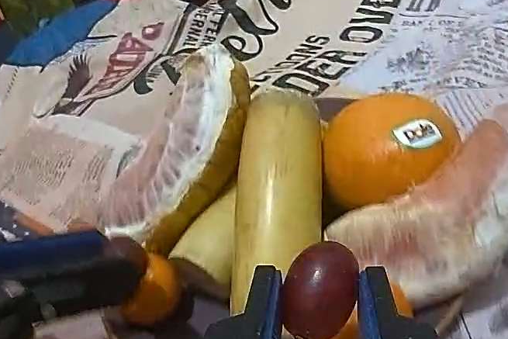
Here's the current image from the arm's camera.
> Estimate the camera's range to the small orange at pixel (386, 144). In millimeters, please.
Approximately 195 mm.
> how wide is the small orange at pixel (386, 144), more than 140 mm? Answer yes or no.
No.
